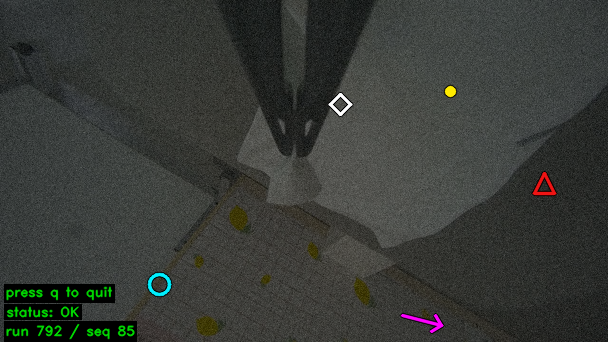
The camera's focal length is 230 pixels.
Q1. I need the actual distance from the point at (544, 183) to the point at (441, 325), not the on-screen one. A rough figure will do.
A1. 104 centimeters

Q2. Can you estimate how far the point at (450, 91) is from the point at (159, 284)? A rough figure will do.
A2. 85 centimeters

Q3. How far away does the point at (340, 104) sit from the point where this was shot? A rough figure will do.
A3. 32 centimeters

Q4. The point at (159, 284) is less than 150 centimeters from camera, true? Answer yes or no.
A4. yes

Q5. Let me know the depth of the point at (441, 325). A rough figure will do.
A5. 103 centimeters

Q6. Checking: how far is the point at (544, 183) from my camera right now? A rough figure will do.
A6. 30 centimeters

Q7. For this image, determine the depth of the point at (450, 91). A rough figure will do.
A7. 27 centimeters

